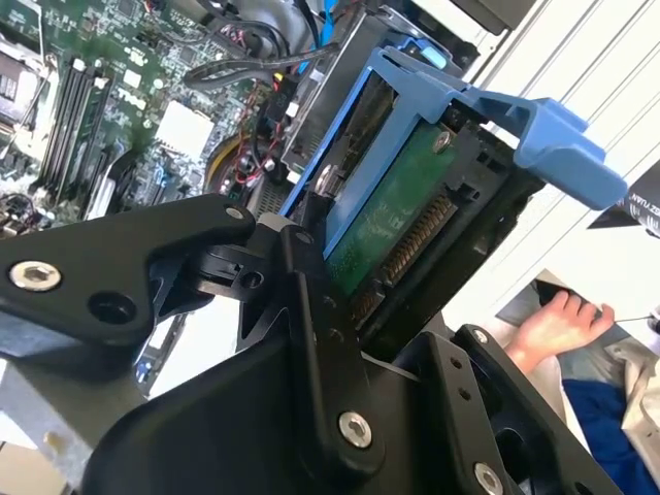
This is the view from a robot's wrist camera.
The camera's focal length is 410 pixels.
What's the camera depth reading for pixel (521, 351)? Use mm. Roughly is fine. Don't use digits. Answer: Seven hundred thirty-one millimetres.
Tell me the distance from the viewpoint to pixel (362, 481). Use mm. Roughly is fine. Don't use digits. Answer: Sixty-one millimetres.
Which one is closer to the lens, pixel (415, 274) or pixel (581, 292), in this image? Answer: Pixel (415, 274).
